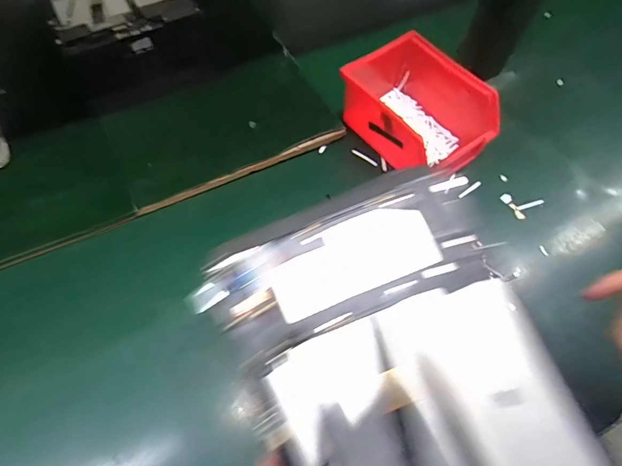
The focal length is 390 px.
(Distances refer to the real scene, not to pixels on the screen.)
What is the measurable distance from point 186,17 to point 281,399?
1.360 ft

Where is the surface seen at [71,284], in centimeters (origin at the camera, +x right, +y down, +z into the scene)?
(-26.7, 5.8, 42.6)

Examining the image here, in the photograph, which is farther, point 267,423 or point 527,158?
point 527,158

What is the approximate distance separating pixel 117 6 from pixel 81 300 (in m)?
0.329

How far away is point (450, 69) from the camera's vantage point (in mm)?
415

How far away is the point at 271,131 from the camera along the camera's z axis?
1.424 ft

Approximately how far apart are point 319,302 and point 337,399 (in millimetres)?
50

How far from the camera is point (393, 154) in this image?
16.31 inches

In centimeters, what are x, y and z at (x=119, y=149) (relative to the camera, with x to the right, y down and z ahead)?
(-20.4, -8.9, 41.0)

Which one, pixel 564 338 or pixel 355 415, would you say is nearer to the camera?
pixel 355 415

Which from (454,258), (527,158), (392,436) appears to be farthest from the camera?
(527,158)

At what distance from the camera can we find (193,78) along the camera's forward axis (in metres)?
0.461

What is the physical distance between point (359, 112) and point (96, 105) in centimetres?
29.7

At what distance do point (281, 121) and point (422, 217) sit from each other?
0.263 metres

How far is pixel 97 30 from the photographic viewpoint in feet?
1.326

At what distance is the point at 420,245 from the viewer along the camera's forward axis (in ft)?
0.739

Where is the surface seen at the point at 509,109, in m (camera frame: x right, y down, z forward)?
(0.283, -0.176, 0.568)

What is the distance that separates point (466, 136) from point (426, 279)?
0.297 metres

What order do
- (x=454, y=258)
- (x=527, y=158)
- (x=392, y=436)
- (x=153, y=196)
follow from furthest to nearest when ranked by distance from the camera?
(x=527, y=158)
(x=153, y=196)
(x=454, y=258)
(x=392, y=436)

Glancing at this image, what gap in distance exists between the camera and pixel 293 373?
0.671 ft

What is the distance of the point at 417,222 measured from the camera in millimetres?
227

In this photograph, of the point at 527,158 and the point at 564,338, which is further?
the point at 527,158

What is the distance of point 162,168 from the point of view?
0.404 meters
